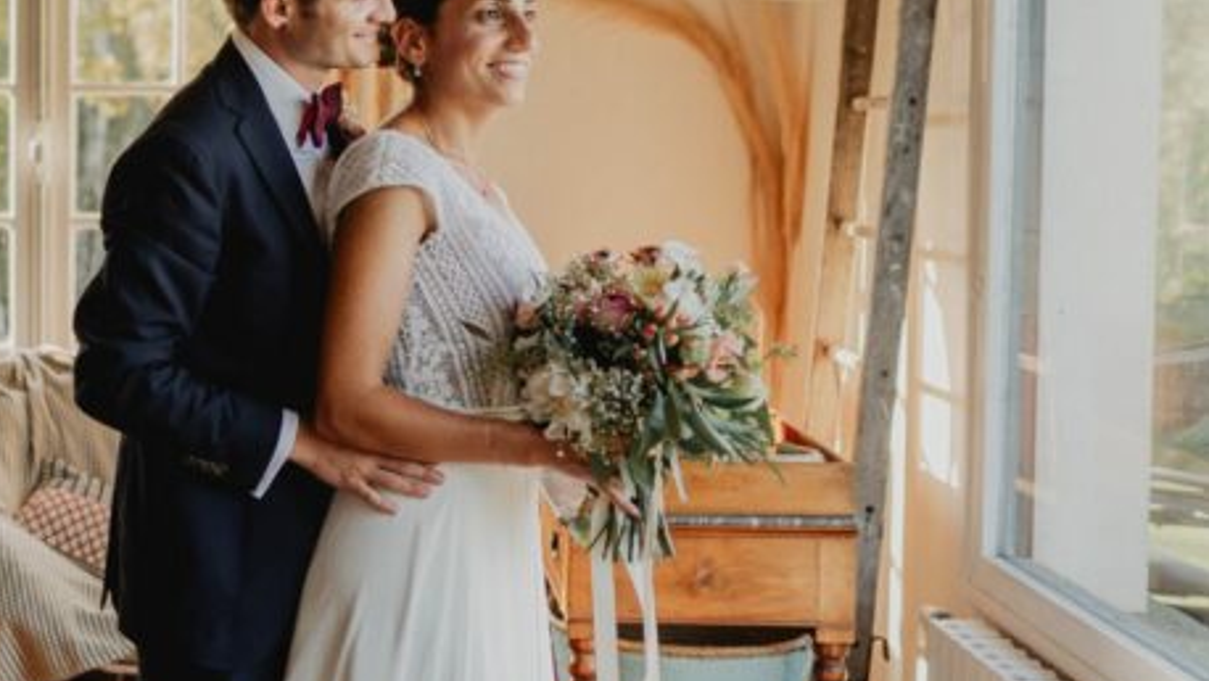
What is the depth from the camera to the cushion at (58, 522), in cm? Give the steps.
Edges: (57, 464), (102, 580)
Real span across the line of sight ≈ 29.5 cm
Span in the image = √((102 − 57)² + (580 − 464)²) = 124 px
Focal length ≈ 2030 px
Depth = focal length × real span ÷ span in the image = 2030 × 29.5 ÷ 124 = 482.9 cm
